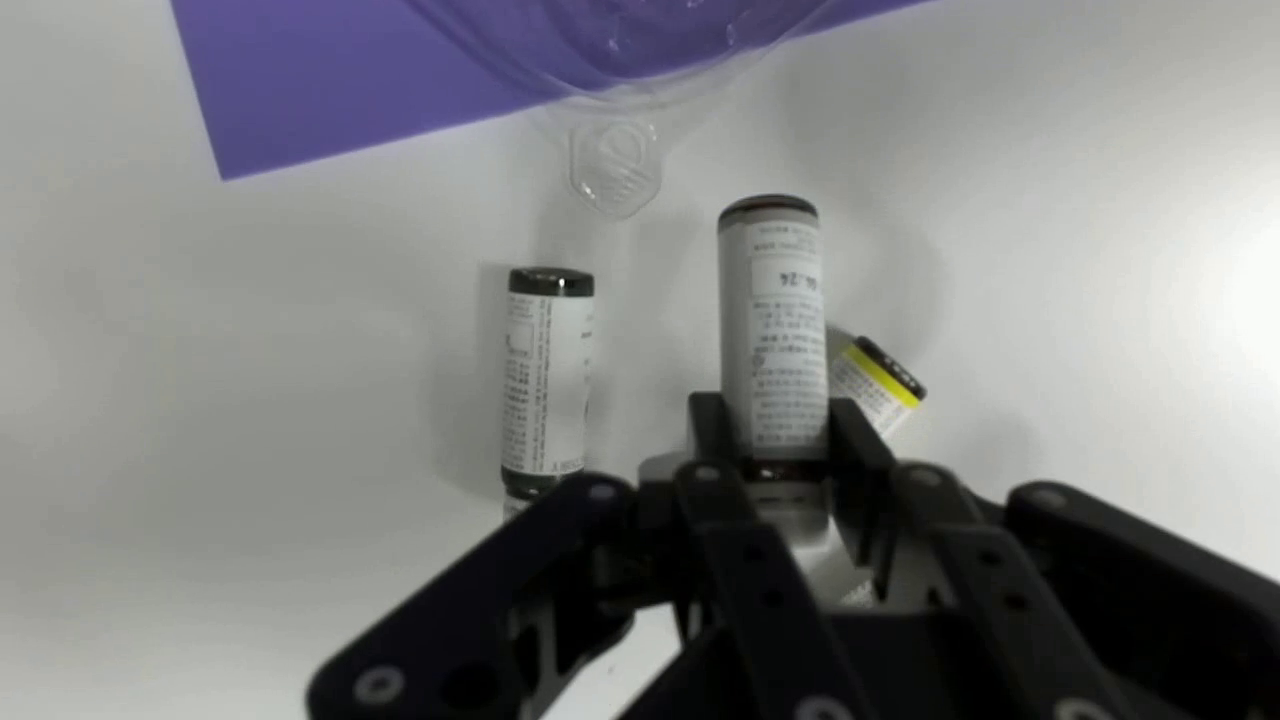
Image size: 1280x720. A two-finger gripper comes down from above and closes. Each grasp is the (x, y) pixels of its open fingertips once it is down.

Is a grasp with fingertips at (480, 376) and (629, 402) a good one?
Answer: Yes

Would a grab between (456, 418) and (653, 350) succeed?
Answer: Yes

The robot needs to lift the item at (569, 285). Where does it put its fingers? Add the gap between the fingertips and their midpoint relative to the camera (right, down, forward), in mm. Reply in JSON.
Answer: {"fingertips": [[479, 374], [628, 386]], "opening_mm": 45, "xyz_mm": [-27, 5, 218]}

